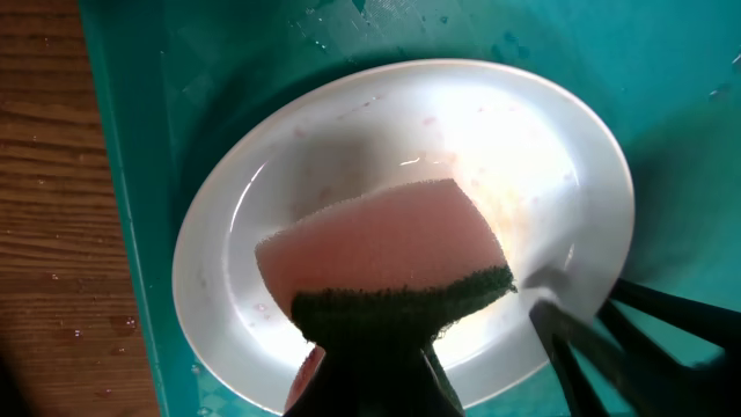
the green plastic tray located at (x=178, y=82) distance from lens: 121 millimetres
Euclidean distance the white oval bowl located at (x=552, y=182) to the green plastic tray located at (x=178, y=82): 148 millimetres
